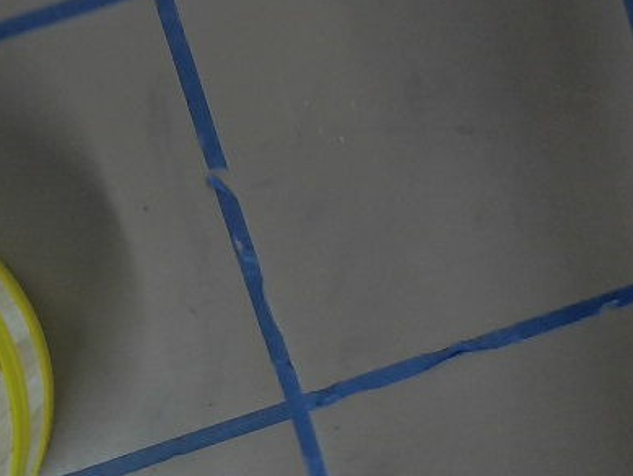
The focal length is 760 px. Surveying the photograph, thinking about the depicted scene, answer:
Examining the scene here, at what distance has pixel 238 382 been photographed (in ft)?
1.324

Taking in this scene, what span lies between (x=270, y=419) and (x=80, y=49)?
22.0cm

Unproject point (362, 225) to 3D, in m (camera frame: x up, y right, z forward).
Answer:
(0.007, 0.024, 0.408)

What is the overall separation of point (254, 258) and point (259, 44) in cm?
11.2

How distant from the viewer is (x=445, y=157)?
412 millimetres

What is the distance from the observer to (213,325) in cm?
40.0

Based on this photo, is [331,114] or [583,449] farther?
[583,449]

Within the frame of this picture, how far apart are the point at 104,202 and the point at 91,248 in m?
0.025

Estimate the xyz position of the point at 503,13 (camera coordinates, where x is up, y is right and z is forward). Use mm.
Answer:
(118, 98, 412)

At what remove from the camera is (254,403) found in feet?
1.331

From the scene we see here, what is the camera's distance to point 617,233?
428 mm

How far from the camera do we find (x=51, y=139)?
0.383m

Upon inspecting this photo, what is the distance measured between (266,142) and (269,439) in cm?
15.9

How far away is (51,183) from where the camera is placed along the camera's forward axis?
1.259 ft

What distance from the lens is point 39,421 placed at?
0.357 meters

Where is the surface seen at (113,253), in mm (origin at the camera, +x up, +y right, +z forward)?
(-8, -107, 390)

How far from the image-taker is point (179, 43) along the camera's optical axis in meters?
0.389

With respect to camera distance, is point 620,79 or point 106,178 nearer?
point 106,178

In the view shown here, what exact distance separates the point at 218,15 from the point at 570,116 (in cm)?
19.4

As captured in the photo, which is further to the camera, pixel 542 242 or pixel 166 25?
pixel 542 242

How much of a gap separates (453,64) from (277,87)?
0.094m
